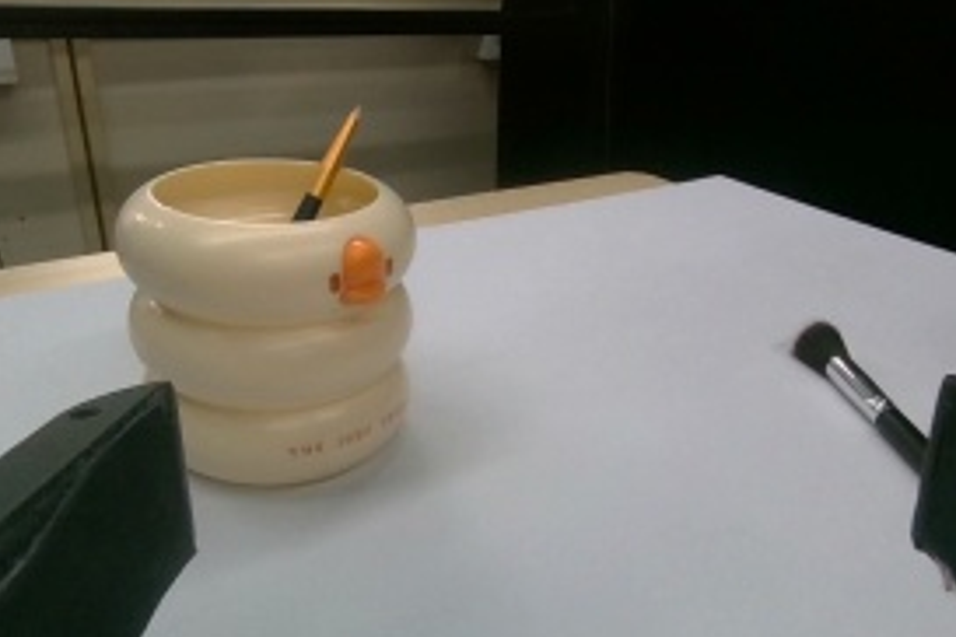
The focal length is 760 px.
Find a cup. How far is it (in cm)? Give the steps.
Position in the image: (267, 316)
Edge pixels: (131, 322), (411, 322)
Size in pixels = 411 - 131 = 280 px
True size ≈ 9.6 cm
Distance = focal length · true size / size in pixels = 760 · 9.6 / 280 = 26.1 cm
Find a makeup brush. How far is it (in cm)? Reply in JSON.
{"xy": [817, 348], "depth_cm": 38.6}
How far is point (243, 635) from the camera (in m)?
0.220
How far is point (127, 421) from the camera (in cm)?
7.6
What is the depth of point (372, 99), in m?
1.690
